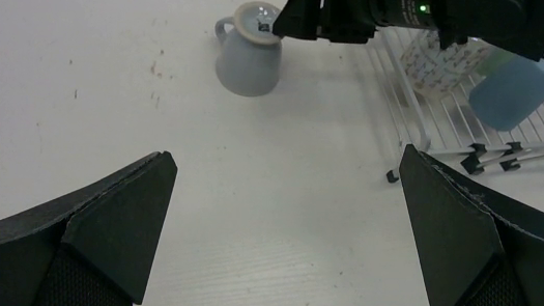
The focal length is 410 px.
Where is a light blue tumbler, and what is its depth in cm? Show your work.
Pixel: (503, 101)
Edge pixels: (500, 66), (535, 108)
Apparent span = √((535 - 500)² + (108 - 66)²) = 55 px
Physical span ≈ 6.8 cm
Depth = focal length × physical span / apparent span = 410 × 6.8 / 55 = 50.7 cm
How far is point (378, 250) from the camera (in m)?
0.462
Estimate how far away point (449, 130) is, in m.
0.590
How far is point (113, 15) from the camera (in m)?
0.541
